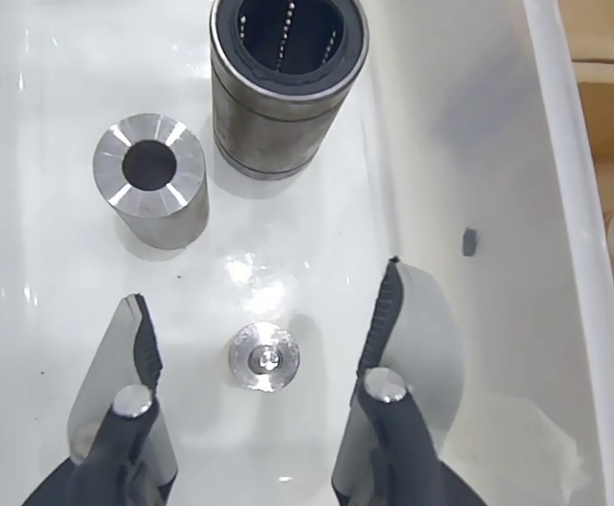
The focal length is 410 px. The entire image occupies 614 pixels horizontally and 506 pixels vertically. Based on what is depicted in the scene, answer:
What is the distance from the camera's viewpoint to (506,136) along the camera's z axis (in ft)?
0.435

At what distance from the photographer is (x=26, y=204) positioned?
0.581 ft

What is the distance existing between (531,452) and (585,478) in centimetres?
2.0

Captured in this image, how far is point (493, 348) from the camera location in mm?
143

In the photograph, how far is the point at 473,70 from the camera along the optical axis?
5.81 inches

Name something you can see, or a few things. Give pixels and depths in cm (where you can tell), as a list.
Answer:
- tall linear bearing (287, 68)
- small round metal cap (263, 358): 17.9 cm
- shorter steel bushing (153, 179): 14.6 cm

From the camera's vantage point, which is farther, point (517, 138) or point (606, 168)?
point (606, 168)

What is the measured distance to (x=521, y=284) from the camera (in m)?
0.128

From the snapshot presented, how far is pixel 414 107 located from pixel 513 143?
7.2 cm

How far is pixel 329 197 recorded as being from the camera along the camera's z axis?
0.203 metres

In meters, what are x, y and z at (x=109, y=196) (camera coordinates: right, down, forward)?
(-0.067, -0.019, 0.136)

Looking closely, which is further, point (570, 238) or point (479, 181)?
point (479, 181)

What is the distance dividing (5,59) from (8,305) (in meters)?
0.116

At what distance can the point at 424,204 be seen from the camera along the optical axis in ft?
0.616

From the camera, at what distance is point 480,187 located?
146 millimetres

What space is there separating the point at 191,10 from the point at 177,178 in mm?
118

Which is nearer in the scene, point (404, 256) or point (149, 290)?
point (149, 290)

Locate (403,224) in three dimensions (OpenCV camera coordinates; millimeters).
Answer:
(45, -13, 203)
